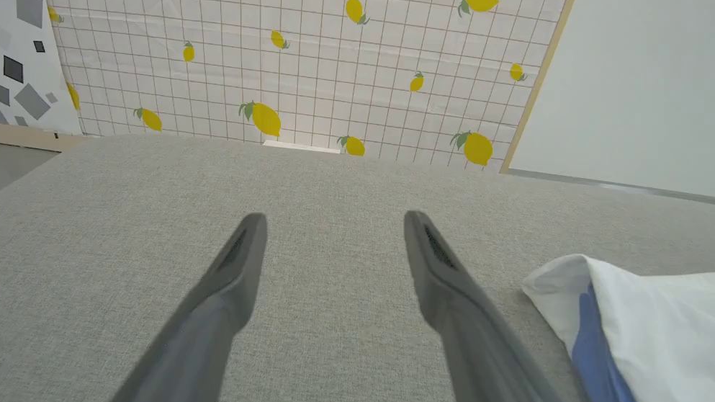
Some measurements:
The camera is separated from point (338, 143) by 101.4 centimeters.
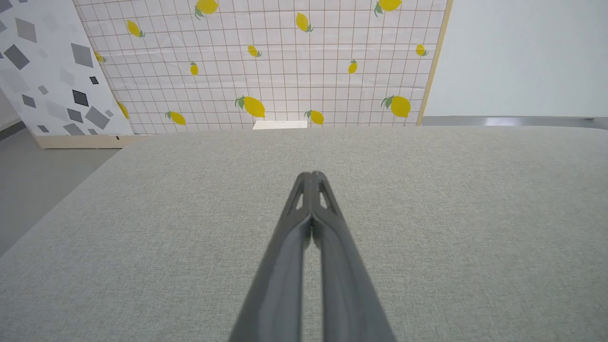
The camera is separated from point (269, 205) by 28.8 centimeters.
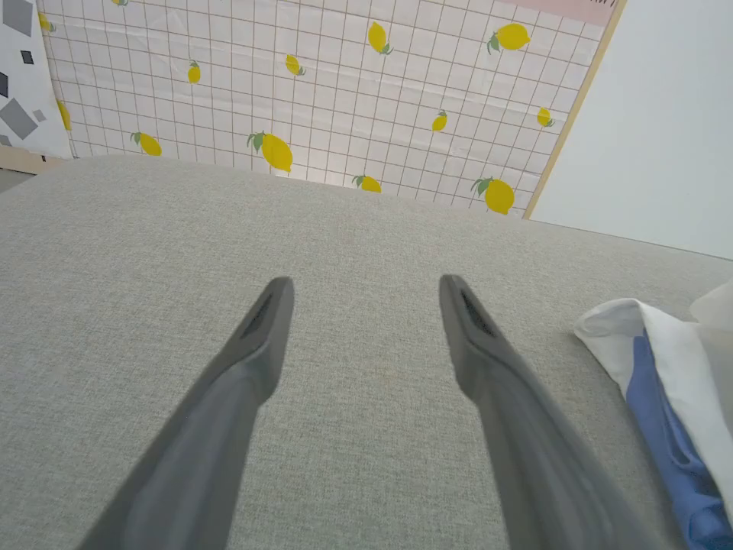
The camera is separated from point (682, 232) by 120.9 centimeters.
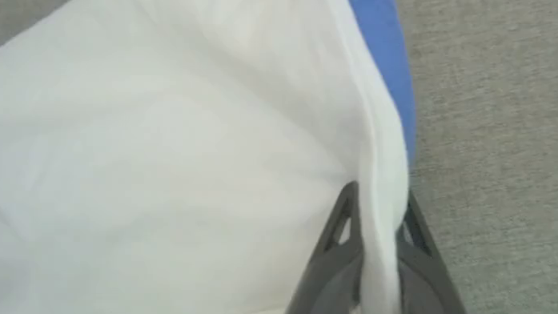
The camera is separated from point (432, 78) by 13.1 centimeters.
